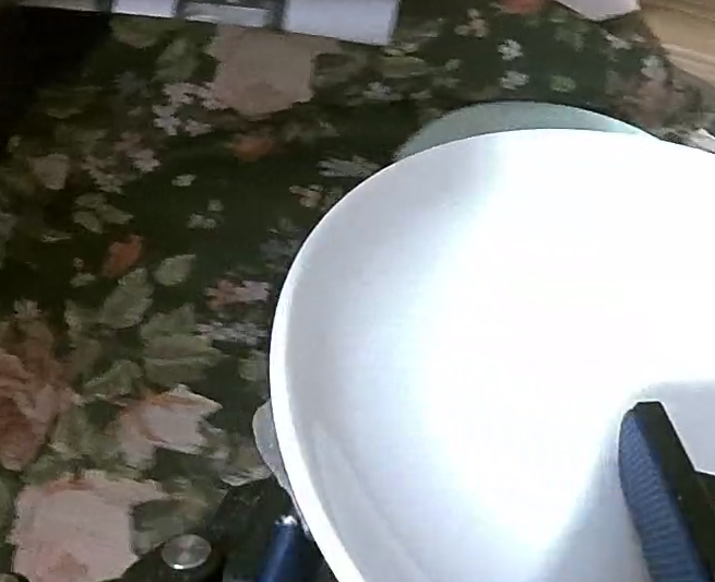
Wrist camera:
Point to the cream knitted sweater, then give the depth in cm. I can't find the cream knitted sweater in this picture.
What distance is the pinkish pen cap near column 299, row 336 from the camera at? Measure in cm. This image doesn't seem to have a pinkish pen cap in it.
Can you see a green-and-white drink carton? no
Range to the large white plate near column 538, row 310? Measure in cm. 14.7 centimeters
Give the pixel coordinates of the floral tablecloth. column 71, row 334
